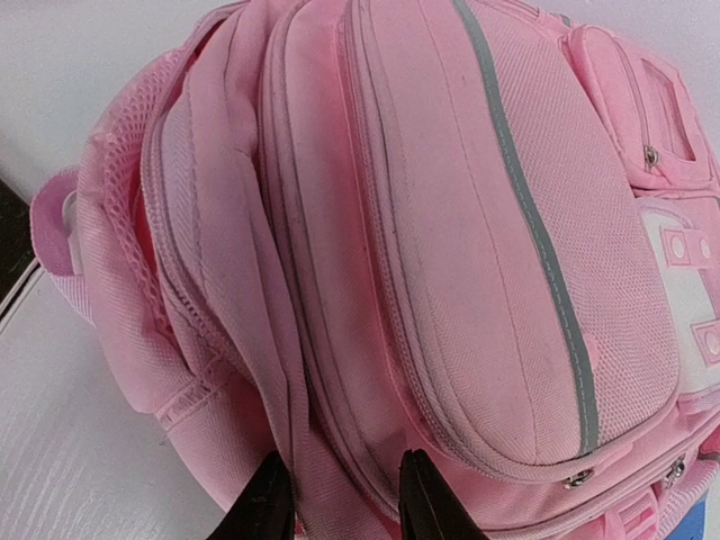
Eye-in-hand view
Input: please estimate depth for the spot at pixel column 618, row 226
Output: 142 millimetres
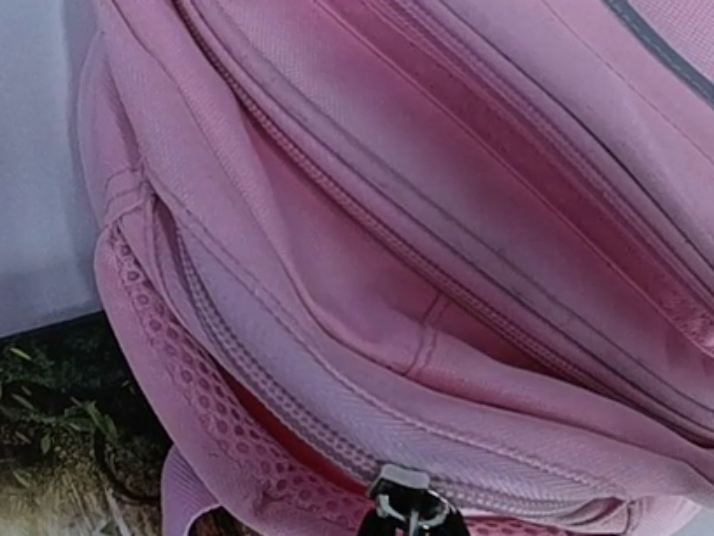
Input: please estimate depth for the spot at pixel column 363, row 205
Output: 119 millimetres
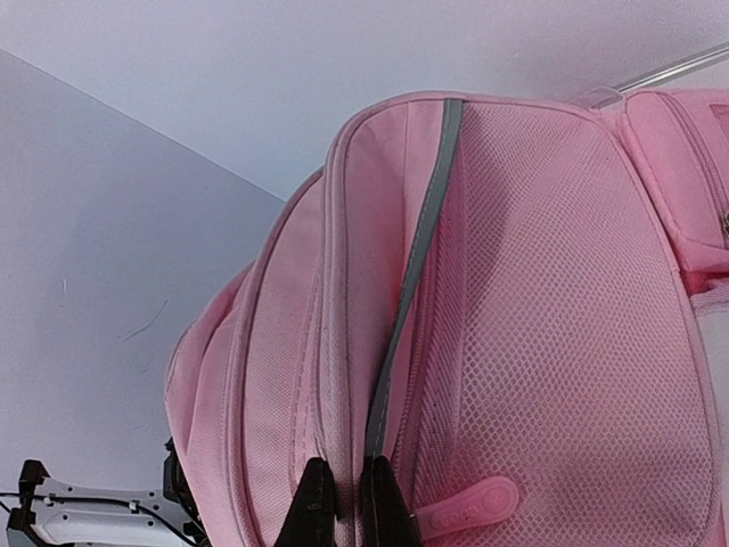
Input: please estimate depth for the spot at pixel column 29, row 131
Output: 559 millimetres
